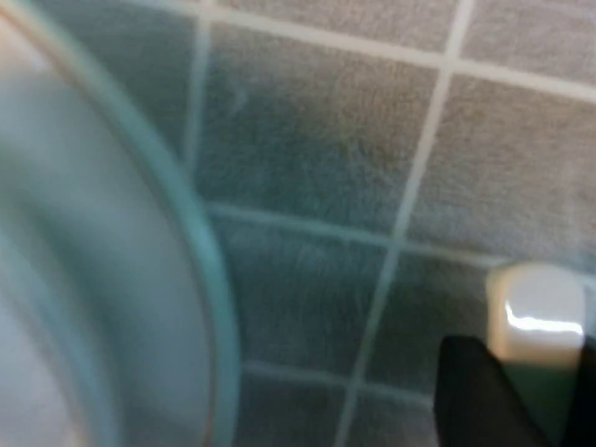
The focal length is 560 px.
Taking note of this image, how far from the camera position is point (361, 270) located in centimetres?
12.6

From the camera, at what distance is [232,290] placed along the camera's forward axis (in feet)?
0.42

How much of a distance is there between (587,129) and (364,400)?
0.08 metres

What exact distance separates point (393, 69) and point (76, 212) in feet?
0.24

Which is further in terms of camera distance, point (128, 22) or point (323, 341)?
point (323, 341)

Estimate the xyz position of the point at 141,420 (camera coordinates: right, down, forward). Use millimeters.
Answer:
(-37, 47, 134)

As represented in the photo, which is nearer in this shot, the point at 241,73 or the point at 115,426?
the point at 241,73

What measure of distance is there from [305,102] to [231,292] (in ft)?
0.15

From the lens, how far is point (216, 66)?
11.2cm

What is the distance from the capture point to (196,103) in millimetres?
114

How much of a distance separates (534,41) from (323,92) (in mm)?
41

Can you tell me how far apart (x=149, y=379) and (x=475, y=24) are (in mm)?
103

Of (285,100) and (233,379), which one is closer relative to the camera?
(285,100)

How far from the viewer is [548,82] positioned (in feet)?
0.36

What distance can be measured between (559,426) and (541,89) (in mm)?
66

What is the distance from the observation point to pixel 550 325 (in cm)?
10.6

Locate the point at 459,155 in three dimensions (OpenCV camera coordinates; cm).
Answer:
(3.3, -1.4, 11.6)

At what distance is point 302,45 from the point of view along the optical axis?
0.359 feet

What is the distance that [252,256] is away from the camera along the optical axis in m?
0.13

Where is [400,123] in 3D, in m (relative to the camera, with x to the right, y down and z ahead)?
(0.021, -0.020, 0.114)

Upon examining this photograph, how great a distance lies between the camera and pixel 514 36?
0.11 meters
